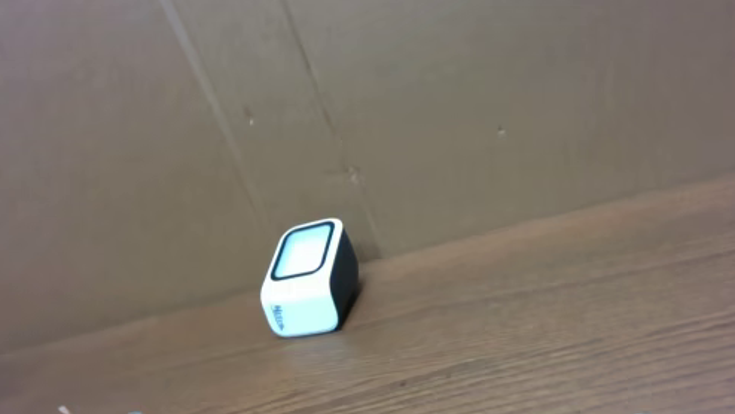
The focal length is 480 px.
range to the white barcode scanner: 514mm.
grip width for the white barcode scanner: 112mm.
